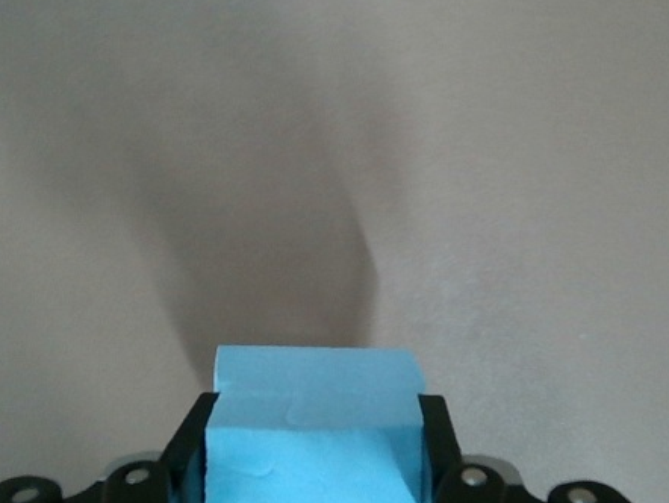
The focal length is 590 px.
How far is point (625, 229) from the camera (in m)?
0.22
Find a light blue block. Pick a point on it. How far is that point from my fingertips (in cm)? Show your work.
Where the fingertips would meet: at (320, 446), depth: about 16.4 cm
Light blue block: at (314, 437), depth: about 12.8 cm
Forward = object depth - fingertip depth = 12.8 - 16.4 = -3.6 cm
Right of the fingertips: about 0.1 cm
Down from the fingertips: about -1.6 cm
Distance = sqrt(forward^2 + right^2 + down^2) = sqrt((-3.6)^2 + 0.1^2 + (-1.6)^2) = 3.9 cm
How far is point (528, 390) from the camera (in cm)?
23.4
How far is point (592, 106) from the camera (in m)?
0.21
